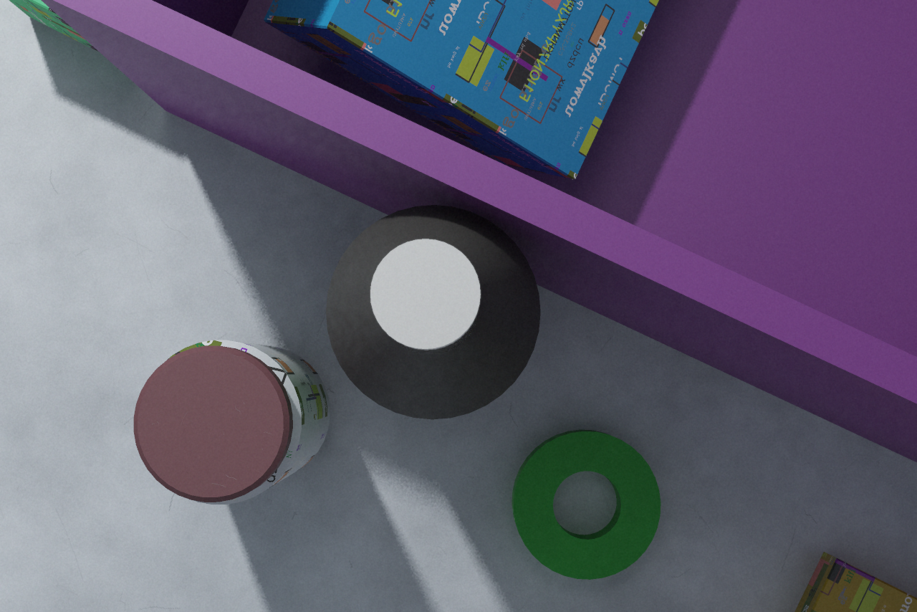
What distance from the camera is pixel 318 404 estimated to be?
2.042ft

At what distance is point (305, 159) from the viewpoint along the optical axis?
0.602 metres

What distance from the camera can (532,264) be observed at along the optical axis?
0.596 meters

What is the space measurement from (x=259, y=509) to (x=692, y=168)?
26.7cm

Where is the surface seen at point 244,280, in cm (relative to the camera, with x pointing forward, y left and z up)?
(68.3, 10.4, 1.2)

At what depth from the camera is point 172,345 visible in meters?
0.681

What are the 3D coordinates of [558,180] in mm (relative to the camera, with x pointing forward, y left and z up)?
(682, -49, 61)

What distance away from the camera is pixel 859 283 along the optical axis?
2.229ft

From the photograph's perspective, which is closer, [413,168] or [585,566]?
[413,168]

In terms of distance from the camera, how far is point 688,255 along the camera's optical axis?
46.2cm

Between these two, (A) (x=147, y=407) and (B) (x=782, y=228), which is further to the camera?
(B) (x=782, y=228)

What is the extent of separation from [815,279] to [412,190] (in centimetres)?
24.4

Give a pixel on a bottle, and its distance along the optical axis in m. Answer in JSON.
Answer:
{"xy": [433, 312], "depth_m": 0.380}

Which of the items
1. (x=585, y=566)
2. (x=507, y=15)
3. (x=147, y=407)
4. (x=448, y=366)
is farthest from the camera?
(x=585, y=566)

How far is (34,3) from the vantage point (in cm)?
61.9

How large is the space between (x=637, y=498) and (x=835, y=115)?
0.210 meters

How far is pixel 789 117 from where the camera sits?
2.241 ft

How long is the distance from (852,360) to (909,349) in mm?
234
